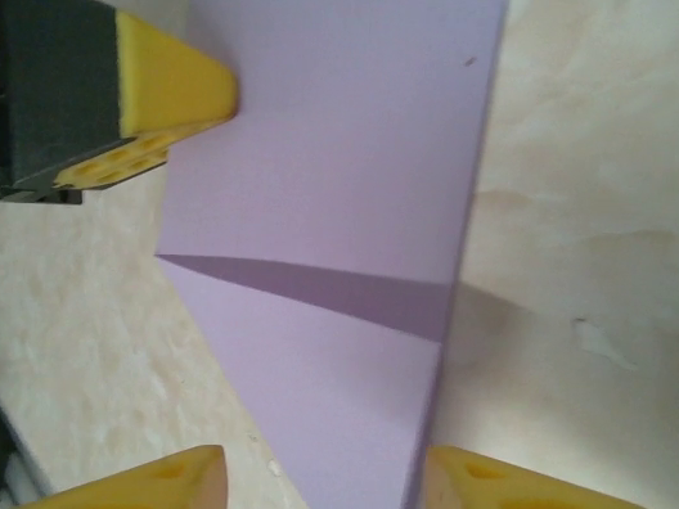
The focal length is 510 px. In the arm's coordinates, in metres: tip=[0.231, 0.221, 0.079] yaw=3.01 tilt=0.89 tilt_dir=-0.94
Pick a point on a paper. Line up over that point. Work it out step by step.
Paper: pixel (315, 211)
Spot straight below the gripper: (479, 429)
Offset right in the image ≈ -0.044 m
Offset up in the image ≈ 0.069 m
Image right, in the arm's axes = (cos(yaw), sin(yaw)) = (cos(3.01), sin(3.01)) = (-0.991, 0.131)
Image up, in the arm's axes = (-sin(yaw), cos(yaw)) = (-0.131, -0.991)
Move = offset right × image right + offset up × image up = -0.044 × (-0.991, 0.131) + 0.069 × (-0.131, -0.991) = (0.035, -0.074) m
Goal = tip + move = (0.231, 0.221) + (0.035, -0.074) = (0.266, 0.147) m
Distance to move = √(0.035² + (-0.074)²) = 0.082 m
Lined up before moving (within 0.02 m)? 0.082 ≥ 0.02, so no
